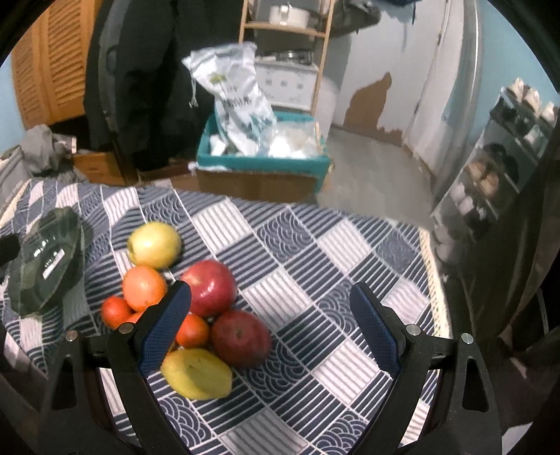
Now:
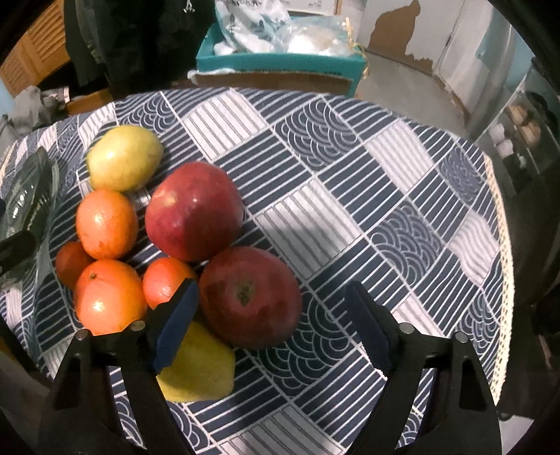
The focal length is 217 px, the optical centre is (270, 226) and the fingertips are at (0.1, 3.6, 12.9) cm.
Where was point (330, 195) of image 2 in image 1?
[291, 278]
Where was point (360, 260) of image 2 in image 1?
[310, 319]
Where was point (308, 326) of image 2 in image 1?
[276, 358]
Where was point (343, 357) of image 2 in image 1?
[301, 379]
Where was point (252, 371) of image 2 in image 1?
[241, 385]
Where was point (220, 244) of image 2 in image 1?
[224, 308]
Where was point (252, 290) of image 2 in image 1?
[243, 332]
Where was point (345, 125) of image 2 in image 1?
[304, 229]
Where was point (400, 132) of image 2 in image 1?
[345, 229]
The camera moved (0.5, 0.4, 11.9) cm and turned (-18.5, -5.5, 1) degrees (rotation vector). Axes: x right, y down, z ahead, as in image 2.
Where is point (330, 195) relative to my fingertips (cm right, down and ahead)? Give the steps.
In image 1: (291, 278)
Lens distortion: too large to triangulate
Estimated depth ≈ 20.1 cm
Right of the camera ≈ 5.8 cm
Down from the camera ≈ -3.0 cm
Offset = (right, down, depth) − fingertips = (5.8, -3.0, 20.1) − (0.1, 3.6, 12.9) = (5.7, -6.6, 7.2) cm
Between the fingers? no
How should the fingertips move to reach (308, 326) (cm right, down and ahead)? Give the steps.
In image 1: (276, 358)
Lens distortion: too large to triangulate
Estimated depth ≈ 16.1 cm
Right of the camera ≈ 3.0 cm
Down from the camera ≈ 8.1 cm
Offset = (right, down, depth) − fingertips = (3.0, 8.1, 16.1) − (0.1, 3.6, 12.9) = (2.9, 4.5, 3.2) cm
Between the fingers? no
